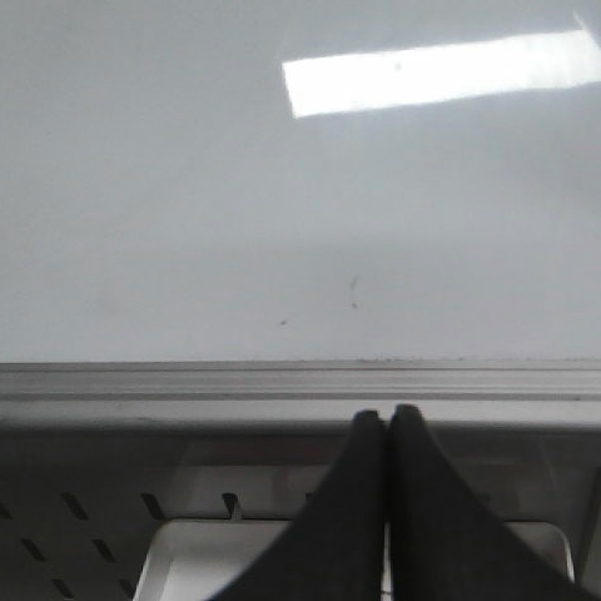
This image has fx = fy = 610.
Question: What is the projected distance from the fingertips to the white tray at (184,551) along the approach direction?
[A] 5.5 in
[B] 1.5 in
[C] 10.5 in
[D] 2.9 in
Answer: [A]

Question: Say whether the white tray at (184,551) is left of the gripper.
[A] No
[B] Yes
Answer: [B]

